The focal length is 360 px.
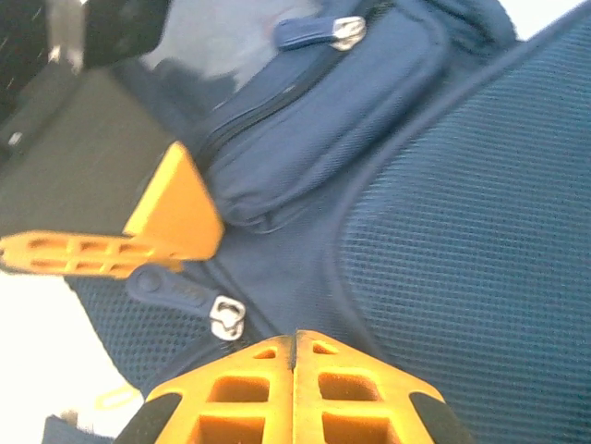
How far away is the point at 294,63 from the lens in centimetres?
16.5

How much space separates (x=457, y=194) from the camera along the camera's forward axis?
0.119 metres

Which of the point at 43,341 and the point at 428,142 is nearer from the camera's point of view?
the point at 428,142

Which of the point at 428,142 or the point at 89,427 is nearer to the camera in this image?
the point at 428,142

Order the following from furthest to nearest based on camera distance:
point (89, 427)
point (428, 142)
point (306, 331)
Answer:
1. point (89, 427)
2. point (428, 142)
3. point (306, 331)

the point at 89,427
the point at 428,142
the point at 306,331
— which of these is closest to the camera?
the point at 306,331

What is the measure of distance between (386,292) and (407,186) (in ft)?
0.120

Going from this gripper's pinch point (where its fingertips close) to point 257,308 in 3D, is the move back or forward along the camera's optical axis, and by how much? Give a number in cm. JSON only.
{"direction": "forward", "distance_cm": 4.4}

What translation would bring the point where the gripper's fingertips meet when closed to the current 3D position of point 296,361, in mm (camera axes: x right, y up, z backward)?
(0, 5, 19)

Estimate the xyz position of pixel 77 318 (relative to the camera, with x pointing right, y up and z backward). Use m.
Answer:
(-0.128, -0.059, -0.214)

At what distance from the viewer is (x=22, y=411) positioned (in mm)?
192

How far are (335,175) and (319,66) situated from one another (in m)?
0.051

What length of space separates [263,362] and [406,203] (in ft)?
0.234

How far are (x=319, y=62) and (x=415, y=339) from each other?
0.393ft

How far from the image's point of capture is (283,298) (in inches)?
5.38

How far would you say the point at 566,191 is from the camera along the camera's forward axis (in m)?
0.116

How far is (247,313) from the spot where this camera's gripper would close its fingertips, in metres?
0.045

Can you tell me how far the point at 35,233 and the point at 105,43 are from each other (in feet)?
0.300

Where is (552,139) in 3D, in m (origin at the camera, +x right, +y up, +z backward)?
(0.088, 0.027, -0.122)

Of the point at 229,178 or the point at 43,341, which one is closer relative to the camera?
the point at 229,178

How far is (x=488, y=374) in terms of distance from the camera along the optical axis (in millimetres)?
98

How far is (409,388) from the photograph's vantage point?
6.5 centimetres

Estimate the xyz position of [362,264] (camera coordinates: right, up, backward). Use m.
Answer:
(0.022, -0.014, -0.114)

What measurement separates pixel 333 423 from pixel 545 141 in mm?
117

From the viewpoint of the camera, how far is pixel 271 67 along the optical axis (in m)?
0.169

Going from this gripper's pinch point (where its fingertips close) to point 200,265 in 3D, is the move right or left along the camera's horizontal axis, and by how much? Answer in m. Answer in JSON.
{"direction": "left", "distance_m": 0.037}

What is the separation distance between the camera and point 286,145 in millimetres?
145
